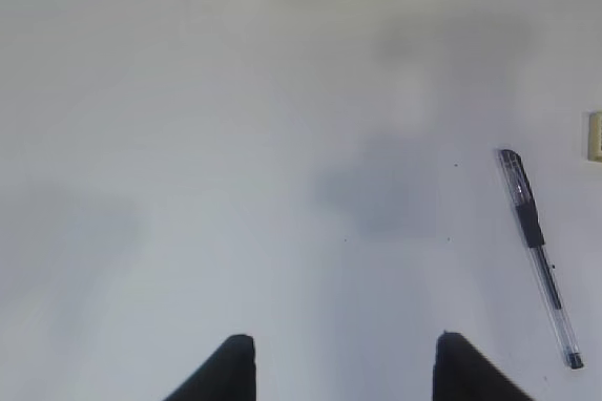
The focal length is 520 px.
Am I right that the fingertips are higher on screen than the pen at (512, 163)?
No.

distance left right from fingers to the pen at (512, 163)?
About 115 mm to the right.

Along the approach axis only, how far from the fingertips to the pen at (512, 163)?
Close to 243 mm.

